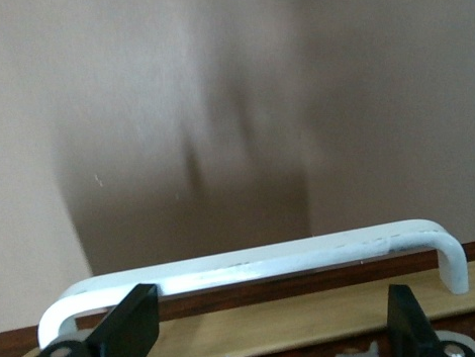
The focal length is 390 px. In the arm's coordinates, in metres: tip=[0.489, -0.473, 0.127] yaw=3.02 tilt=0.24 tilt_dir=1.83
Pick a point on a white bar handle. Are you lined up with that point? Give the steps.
White bar handle: pixel (277, 259)
Going straight down, the gripper lands at: (266, 176)
Offset right in the image ≈ 0.003 m
Offset up in the image ≈ 0.018 m, after correcting for the viewing angle (in raw pixels, the point is below the landing spot)
Image right, in the arm's axes = (cos(yaw), sin(yaw)) = (cos(3.02), sin(3.02)) = (-0.993, 0.121)
Image up, in the arm's axes = (-sin(yaw), cos(yaw)) = (-0.121, -0.993)
Move = offset right × image right + offset up × image up = 0.003 × (-0.993, 0.121) + 0.018 × (-0.121, -0.993) = (-0.005, -0.018) m
Target = tip + move = (0.489, -0.473) + (-0.005, -0.018) = (0.484, -0.491) m
Distance to move = √((-0.005)² + (-0.018)²) = 0.019 m
Lined up (within 0.02 m)? 0.019 < 0.02, so yes
